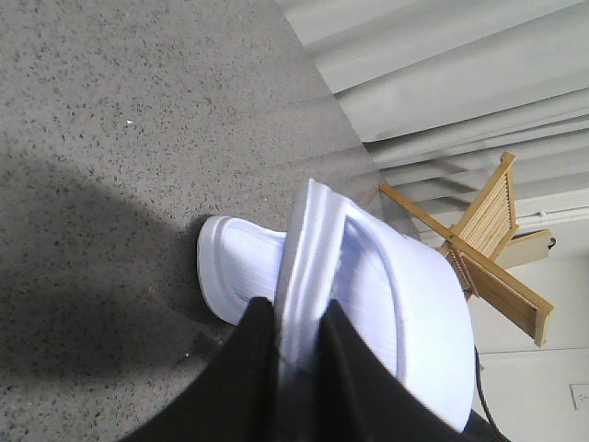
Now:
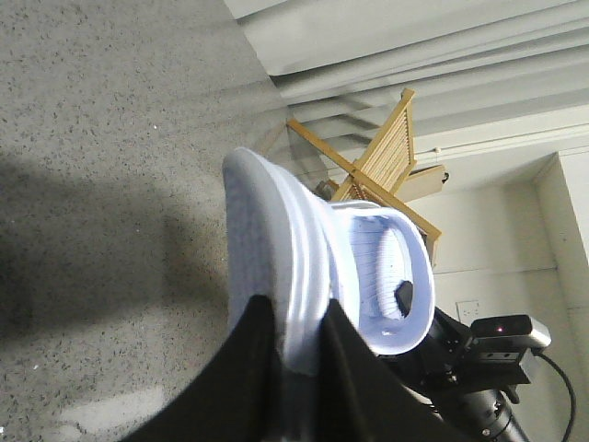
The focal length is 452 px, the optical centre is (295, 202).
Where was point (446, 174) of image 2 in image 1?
[553, 239]
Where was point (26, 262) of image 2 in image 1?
[161, 328]
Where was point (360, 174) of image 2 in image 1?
[458, 240]
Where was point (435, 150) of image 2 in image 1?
[540, 214]
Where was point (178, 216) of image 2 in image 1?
hidden
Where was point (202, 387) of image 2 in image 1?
on the gripper
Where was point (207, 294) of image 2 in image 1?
hidden
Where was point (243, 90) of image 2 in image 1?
[340, 159]
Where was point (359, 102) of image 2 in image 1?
[454, 166]
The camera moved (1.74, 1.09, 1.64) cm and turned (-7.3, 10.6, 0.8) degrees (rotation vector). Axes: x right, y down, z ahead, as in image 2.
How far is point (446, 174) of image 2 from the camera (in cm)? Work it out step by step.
In image 1: (553, 239)
Lens distortion: small
Without the rotation = (553, 239) rotated by (7.3, -10.6, -0.8) degrees = (451, 178)
Disparity in x = 451 - 446 = 5 px, too small to triangulate
Depth ≈ 161.0 cm
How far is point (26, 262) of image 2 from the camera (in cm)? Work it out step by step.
In image 1: (161, 328)
Lens distortion: small
Without the rotation = (161, 328) rotated by (7.3, -10.6, -0.8) degrees = (70, 277)
Disparity in x = 70 - 26 = 44 px
Pixels from centre = 70 - 295 = -225 px
Depth = (focal length · move right - pixels from centre · move ahead) / disparity = (452 · 1.74 - (-225) · 1.64) / 44 = (786.48 - (-369)) / 44 = 1155.48 / 44 = 26.3 cm
